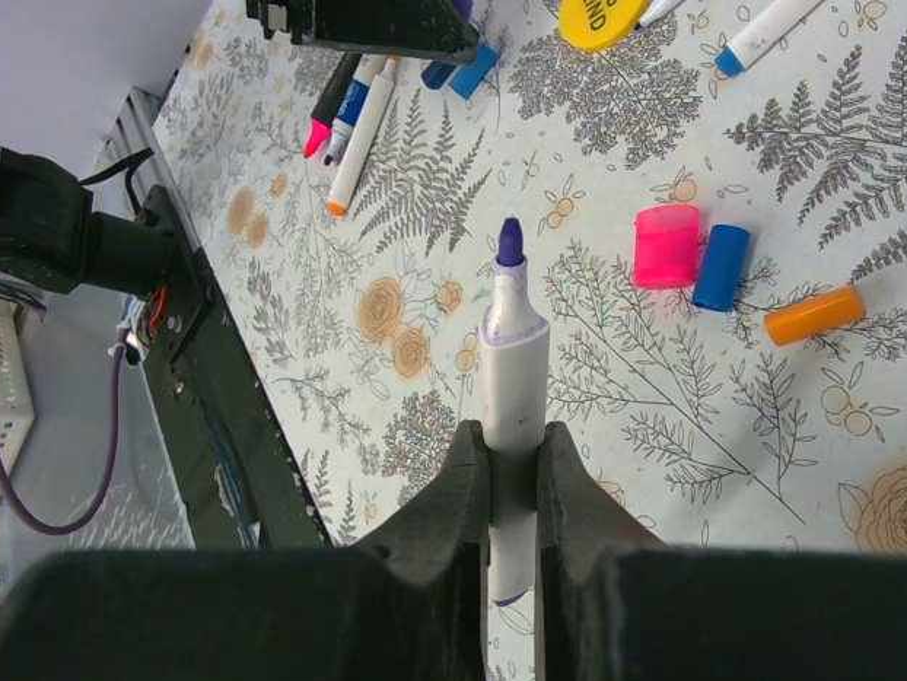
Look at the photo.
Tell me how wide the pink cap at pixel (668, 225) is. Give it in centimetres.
2.4
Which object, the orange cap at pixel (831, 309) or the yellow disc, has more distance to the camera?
yellow disc
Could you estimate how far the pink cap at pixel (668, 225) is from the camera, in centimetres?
25.0
